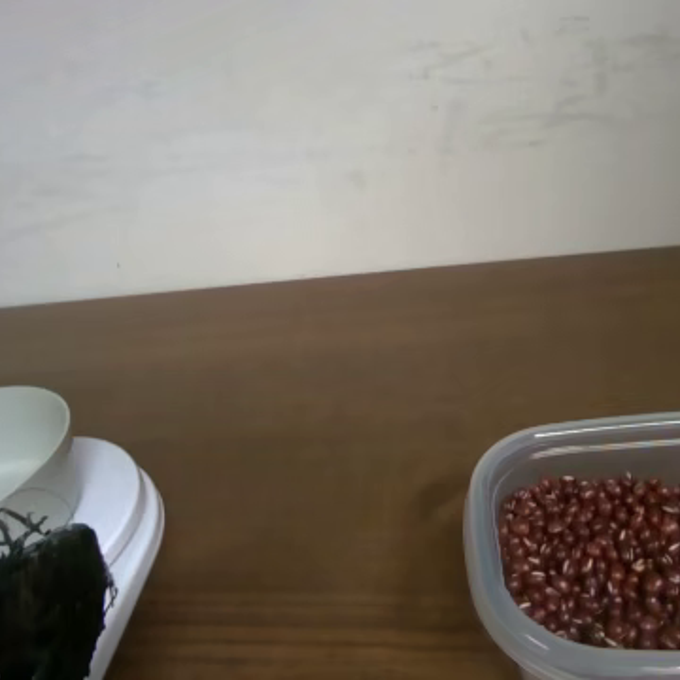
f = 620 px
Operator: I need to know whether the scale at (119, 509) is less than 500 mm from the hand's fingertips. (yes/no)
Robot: yes
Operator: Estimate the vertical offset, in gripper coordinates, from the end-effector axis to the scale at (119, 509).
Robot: 137 mm down
